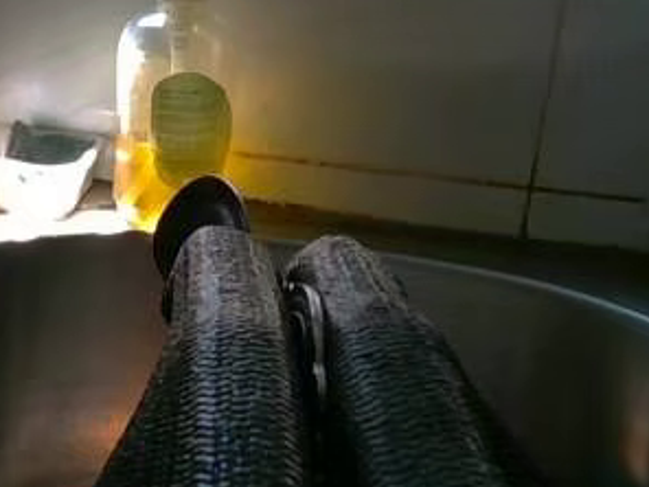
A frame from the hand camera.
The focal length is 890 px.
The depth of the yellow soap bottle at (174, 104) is 507 millimeters.
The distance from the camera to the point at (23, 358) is 504 millimeters.
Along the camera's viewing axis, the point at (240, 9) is 565 millimeters out.
